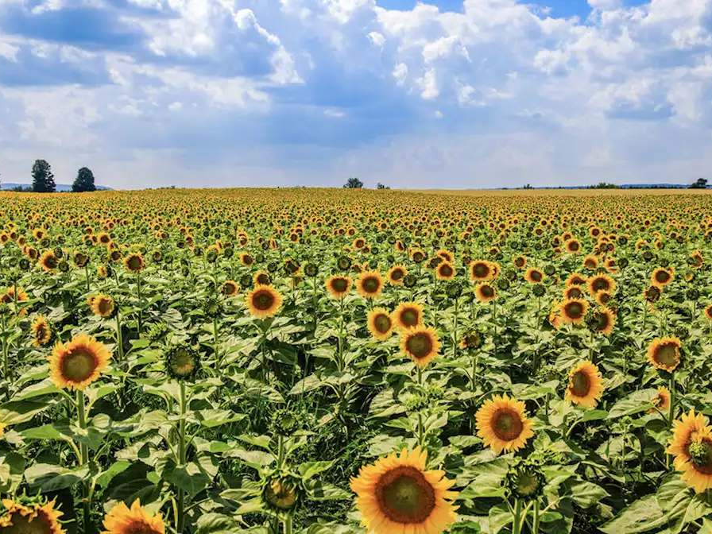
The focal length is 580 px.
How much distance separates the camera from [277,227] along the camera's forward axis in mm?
14113

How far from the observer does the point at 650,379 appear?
4.80 meters

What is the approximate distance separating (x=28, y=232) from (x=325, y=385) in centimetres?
1175

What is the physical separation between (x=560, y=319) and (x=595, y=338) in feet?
1.32

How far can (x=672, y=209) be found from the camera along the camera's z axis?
86.1 feet

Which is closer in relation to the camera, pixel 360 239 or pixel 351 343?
pixel 351 343

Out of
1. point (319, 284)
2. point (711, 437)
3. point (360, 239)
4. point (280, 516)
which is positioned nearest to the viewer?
point (280, 516)

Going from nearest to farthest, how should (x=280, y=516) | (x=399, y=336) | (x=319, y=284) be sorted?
1. (x=280, y=516)
2. (x=399, y=336)
3. (x=319, y=284)

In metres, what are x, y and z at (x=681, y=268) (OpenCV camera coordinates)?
(5.26, 0.03, 9.34)

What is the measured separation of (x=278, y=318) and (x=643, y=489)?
372 cm

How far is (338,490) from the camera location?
9.83 ft

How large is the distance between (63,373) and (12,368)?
2526 mm

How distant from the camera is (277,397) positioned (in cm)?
433

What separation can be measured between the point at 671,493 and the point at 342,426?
2725mm

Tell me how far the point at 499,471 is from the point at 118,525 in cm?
200

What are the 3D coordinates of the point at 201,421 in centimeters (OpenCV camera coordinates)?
(-87, 87, 329)

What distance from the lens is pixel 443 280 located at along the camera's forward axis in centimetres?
768

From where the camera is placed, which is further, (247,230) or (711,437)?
(247,230)

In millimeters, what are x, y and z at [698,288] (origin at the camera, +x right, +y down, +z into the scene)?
(4054, 260, 6840)

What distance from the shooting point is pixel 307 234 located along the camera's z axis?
13.1 meters

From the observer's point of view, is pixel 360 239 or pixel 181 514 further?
pixel 360 239

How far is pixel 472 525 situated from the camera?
8.96 ft

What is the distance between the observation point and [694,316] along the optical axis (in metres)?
7.02
